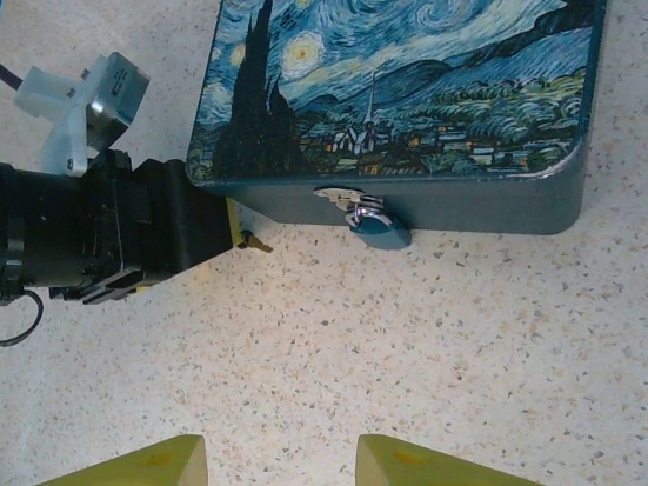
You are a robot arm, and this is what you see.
left or right: gripper position relative to the padlock near (x=373, y=224) in the image? -> Left
is the robot's gripper to the right of the tin near (x=401, y=94)? Return a boolean. -> False
Which way does the tin near (x=401, y=94) have to go in the picture to reach the padlock near (x=373, y=224)? Up or down? -> Down
i'm wondering: would 200 millimeters forward take the fingertips past the padlock near (x=373, y=224)? Return a boolean. -> True
